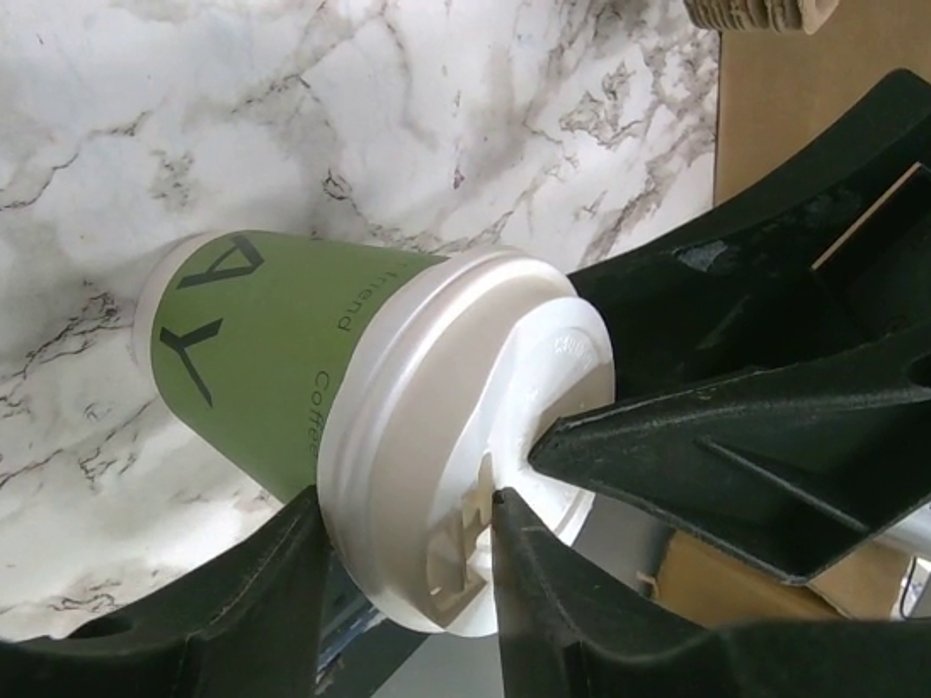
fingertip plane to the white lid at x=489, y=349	1 cm.
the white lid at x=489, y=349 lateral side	Right.
